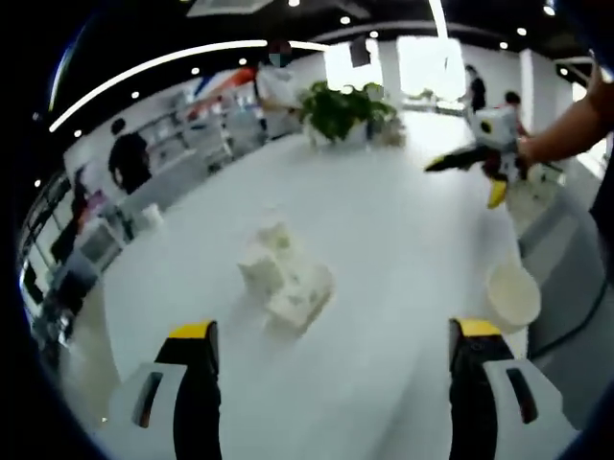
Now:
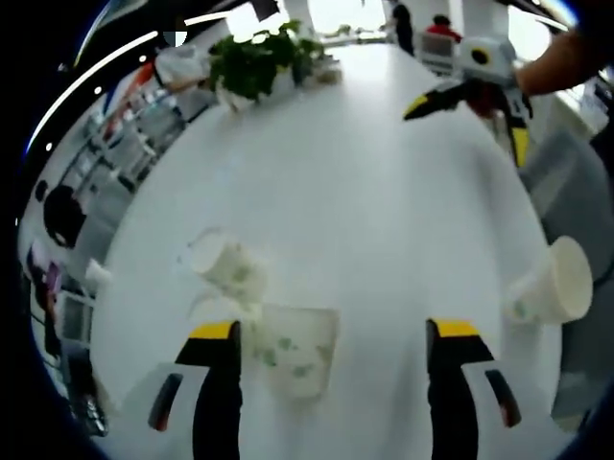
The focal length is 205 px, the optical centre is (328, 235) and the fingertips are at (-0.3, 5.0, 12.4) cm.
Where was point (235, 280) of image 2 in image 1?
[278, 245]
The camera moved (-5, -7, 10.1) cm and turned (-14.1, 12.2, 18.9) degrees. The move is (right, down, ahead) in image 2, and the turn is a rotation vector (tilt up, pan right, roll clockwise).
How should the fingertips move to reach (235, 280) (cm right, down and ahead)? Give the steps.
Same point in image 1: (278, 245)
Lens distortion: small
Corrected for the turn = (278, 245) rotated by (14.1, -12.2, -18.9) degrees = (226, 218)
Shift in y = 218 - 280 = -62 px
Pixels from centre = 218 - 235 = -17 px
Depth = (focal length * move down - pixels from centre * move ahead) / shift = (205 * (-7) - (-17) * 10.1) / (-62) = (-1435 - (-171.7)) / (-62) = -1263.3 / (-62) = 20.4 cm
Right of the camera ~ -10.2 cm
Down from the camera ~ 4.9 cm
Offset = (right, down, depth) - fingertips = (-10.2, 4.9, 20.4) - (-0.3, 5.0, 12.4) = (-9.9, -0.1, 8.0) cm
Between the fingers? no
